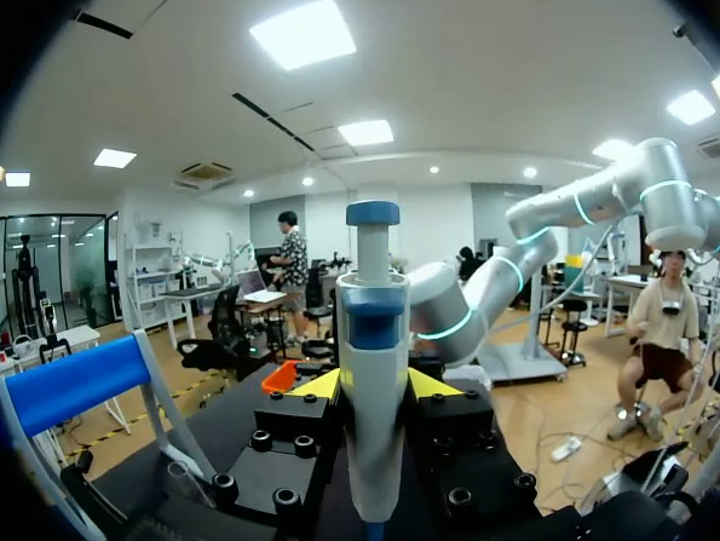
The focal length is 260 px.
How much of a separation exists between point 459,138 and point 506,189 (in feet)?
8.06

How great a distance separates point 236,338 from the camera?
1661 millimetres

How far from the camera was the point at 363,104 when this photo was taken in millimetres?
2247

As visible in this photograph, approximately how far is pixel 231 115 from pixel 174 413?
2773mm

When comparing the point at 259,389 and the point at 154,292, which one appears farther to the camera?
the point at 154,292

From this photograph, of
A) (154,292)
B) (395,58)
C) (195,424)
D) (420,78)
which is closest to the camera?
(195,424)

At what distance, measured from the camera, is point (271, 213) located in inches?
237.96

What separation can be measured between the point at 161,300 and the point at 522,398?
17.207 feet

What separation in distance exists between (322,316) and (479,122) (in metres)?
2.89

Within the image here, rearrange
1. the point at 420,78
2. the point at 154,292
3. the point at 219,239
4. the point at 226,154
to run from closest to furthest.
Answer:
the point at 420,78 < the point at 226,154 < the point at 154,292 < the point at 219,239

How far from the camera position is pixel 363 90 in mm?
1973

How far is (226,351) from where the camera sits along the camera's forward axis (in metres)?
1.44

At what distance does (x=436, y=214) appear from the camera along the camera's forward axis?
16.726ft

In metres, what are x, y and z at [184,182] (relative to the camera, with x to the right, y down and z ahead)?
(-3.173, -1.594, 3.641)

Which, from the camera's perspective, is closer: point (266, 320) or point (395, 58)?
point (395, 58)

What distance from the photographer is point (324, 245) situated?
5.72 metres

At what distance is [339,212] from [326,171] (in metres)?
1.49

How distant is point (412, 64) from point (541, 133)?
2096mm

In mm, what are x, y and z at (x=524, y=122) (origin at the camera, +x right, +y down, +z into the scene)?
(1930, -1784, 2221)

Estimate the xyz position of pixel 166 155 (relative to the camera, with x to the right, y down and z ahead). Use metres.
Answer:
(-2.613, -1.544, 2.456)

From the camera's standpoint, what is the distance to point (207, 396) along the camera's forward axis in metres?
1.63

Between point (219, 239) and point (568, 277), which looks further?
point (219, 239)

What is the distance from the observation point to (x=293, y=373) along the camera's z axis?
0.63 metres
